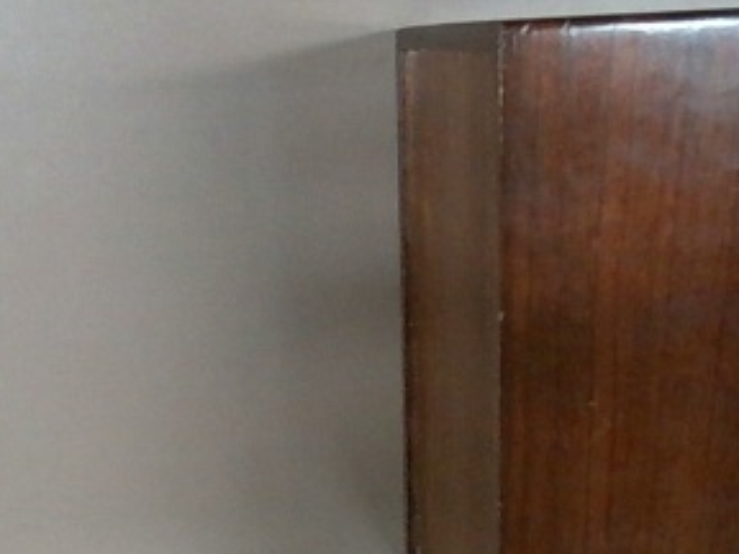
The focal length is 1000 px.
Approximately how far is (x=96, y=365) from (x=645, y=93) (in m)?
0.362

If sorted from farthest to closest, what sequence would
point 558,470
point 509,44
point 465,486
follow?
point 465,486
point 558,470
point 509,44

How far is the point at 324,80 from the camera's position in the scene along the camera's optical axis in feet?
1.902

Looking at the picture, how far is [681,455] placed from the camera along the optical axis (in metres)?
0.428

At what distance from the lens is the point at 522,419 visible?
0.414m

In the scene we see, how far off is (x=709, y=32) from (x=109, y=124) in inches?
12.94

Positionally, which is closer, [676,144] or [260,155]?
[676,144]

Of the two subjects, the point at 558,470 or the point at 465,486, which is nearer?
the point at 558,470

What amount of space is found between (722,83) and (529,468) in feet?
0.549

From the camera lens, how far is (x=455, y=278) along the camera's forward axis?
47.6 cm

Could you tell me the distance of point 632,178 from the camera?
1.307 feet

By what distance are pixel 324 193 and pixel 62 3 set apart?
0.617 ft

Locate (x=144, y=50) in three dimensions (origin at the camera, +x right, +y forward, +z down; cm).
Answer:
(-13.0, 56.0, -13.1)

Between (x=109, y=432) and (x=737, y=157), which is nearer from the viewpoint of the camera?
(x=737, y=157)

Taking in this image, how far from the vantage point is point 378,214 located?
23.74 inches

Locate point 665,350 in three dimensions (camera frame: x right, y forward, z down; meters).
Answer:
(0.115, 0.417, 0.029)

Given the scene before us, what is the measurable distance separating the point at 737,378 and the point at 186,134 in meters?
0.320

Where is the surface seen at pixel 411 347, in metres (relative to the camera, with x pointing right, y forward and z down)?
(0.022, 0.593, 0.041)

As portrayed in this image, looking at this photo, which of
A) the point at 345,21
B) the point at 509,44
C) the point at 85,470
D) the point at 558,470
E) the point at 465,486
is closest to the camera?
the point at 509,44

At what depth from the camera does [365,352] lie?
62.2 centimetres

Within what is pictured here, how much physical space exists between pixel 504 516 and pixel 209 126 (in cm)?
28.2

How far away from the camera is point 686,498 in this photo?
1.421ft

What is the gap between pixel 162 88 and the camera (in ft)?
1.856
